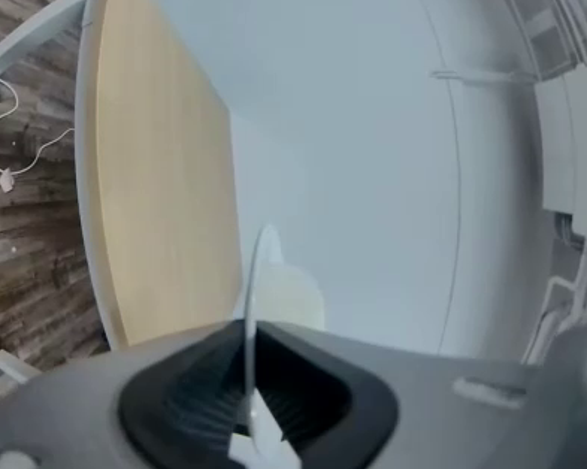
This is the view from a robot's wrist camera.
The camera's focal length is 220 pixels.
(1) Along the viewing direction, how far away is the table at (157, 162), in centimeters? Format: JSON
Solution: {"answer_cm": 36.4}
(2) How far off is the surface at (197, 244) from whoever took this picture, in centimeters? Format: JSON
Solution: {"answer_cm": 59.2}
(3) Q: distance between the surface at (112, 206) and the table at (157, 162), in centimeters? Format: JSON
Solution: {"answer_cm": 16.3}
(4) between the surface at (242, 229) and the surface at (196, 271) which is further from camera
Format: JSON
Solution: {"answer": "surface at (242, 229)"}
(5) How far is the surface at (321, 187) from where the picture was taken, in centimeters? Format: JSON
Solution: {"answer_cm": 123.1}
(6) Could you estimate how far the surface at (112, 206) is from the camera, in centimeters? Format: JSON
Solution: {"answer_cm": 24.0}
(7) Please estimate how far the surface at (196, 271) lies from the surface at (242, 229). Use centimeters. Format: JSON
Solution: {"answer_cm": 67.1}
